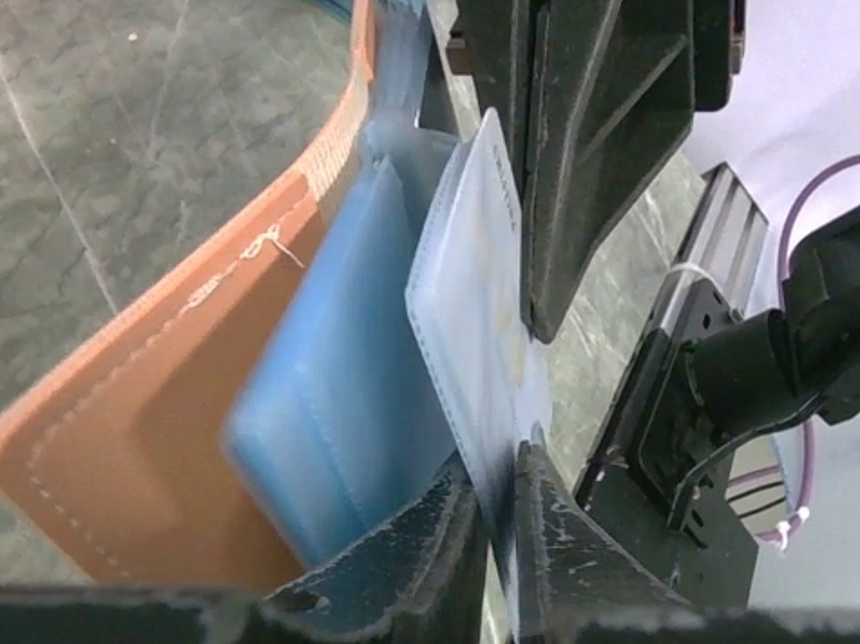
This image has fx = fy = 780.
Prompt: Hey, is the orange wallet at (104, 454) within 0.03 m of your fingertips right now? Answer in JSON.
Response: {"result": false}

